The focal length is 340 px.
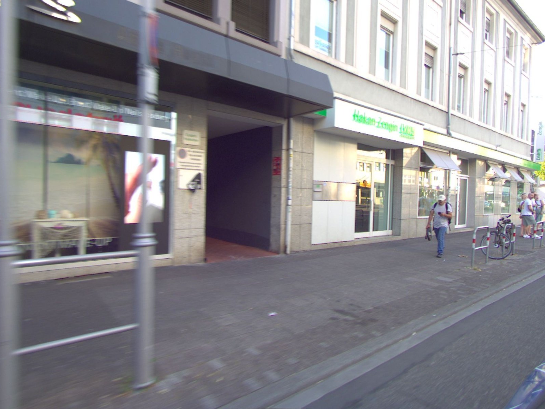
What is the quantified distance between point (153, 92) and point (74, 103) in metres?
4.13

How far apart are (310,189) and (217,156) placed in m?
3.32

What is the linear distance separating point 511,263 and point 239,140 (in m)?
7.29

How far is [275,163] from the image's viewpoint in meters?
8.20

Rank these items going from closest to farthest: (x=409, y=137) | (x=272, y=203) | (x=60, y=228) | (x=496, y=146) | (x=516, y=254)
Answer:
1. (x=60, y=228)
2. (x=272, y=203)
3. (x=516, y=254)
4. (x=409, y=137)
5. (x=496, y=146)

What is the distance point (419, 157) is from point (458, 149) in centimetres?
304

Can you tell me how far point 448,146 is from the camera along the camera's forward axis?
1294 centimetres

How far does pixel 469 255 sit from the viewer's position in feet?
28.8

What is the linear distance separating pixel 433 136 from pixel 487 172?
6418 mm

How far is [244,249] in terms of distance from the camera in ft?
27.6

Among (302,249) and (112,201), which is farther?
(302,249)

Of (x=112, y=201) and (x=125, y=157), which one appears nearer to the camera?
(x=125, y=157)

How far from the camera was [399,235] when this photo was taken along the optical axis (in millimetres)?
11403

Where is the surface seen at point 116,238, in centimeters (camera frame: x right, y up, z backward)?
(-266, -55, -579)

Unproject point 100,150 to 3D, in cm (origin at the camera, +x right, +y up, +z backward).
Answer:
(-307, 92, -604)

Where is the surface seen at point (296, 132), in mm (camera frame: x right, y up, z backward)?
(598, 1693, -8259)

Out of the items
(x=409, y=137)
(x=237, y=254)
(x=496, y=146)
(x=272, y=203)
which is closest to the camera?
(x=237, y=254)

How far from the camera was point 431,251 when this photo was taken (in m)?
9.13

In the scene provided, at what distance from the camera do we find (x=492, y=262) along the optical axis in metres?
7.85

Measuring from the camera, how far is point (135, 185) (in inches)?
235

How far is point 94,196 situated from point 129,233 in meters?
0.93

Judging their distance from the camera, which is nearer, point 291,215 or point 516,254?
point 291,215

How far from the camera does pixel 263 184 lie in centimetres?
856
